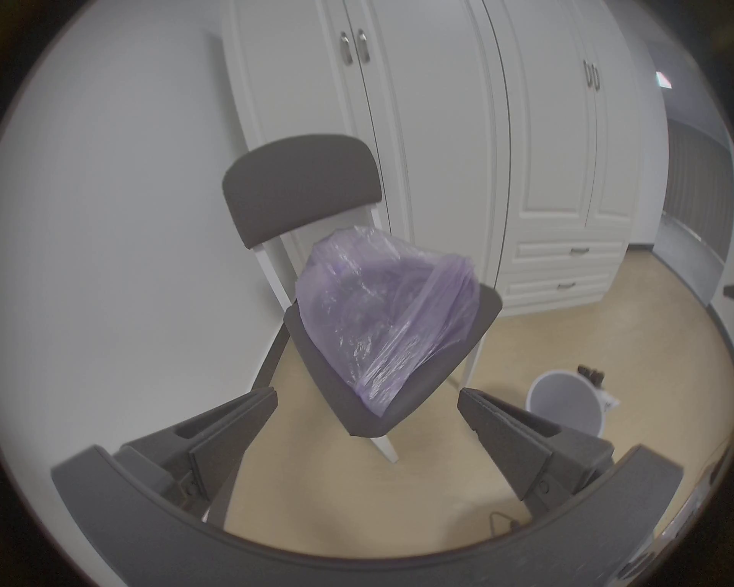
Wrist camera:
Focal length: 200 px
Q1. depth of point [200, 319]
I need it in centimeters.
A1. Roughly 52.4 centimeters.

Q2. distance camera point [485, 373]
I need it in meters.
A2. Roughly 0.654 meters.

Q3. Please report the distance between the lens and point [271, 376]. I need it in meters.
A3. Roughly 0.822 meters.

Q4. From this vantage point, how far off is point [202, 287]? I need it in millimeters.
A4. Roughly 544 millimeters.

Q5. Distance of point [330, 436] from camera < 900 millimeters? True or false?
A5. True.

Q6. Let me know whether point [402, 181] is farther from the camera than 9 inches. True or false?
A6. True.

